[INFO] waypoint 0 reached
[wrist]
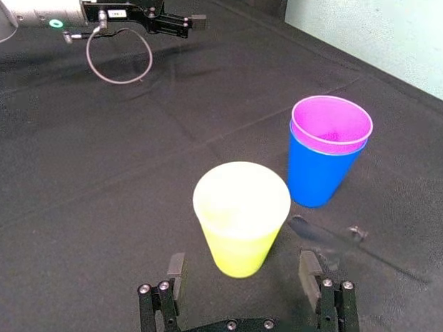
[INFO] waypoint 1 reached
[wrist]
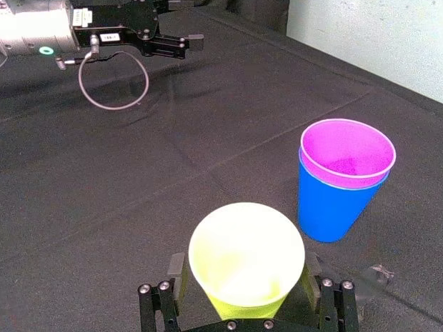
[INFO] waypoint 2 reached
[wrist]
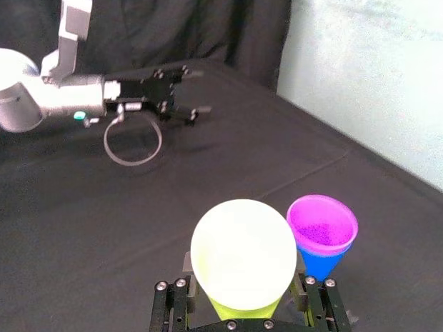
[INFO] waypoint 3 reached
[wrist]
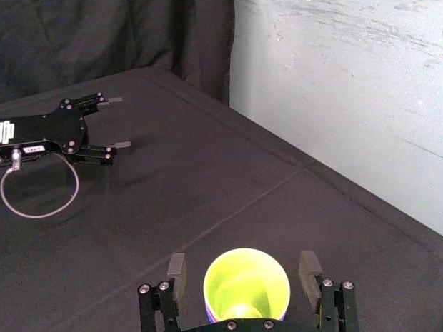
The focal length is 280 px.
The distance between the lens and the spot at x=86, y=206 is 41 centimeters.
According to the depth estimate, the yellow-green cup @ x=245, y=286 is 26 centimeters from the camera.
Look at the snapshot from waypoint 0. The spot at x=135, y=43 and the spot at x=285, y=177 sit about 42 centimeters from each other.
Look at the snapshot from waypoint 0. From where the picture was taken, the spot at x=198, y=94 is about 42 centimeters away.
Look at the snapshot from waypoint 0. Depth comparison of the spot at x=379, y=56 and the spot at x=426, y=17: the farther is the spot at x=379, y=56.
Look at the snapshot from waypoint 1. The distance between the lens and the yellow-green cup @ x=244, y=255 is 18 centimeters.
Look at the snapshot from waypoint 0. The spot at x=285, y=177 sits 31 centimeters from the camera.
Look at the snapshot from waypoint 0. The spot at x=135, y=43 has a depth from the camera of 55 centimeters.
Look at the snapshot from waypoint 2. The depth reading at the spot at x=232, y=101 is 66 centimeters.
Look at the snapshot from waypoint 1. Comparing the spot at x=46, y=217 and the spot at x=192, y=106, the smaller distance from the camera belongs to the spot at x=46, y=217.
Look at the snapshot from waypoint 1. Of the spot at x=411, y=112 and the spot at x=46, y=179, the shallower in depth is the spot at x=46, y=179.
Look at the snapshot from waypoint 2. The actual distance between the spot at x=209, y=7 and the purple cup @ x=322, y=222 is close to 70 centimeters.
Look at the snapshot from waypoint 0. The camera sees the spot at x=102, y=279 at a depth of 23 centimeters.
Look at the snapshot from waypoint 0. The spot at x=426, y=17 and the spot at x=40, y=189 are 79 centimeters apart.
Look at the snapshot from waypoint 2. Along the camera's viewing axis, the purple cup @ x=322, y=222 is 30 centimeters out.
